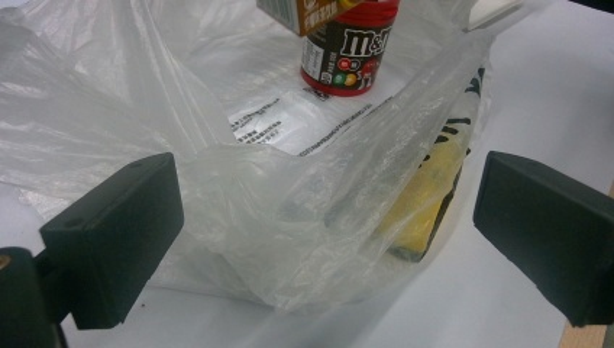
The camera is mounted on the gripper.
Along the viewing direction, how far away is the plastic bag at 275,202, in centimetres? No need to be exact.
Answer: 11 centimetres
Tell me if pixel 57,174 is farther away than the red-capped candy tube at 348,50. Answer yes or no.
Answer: no
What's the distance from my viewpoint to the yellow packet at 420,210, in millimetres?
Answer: 150 millimetres
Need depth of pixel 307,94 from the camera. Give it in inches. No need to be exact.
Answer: 10 inches
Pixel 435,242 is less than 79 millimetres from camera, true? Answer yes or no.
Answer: no
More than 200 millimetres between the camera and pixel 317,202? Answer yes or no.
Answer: no
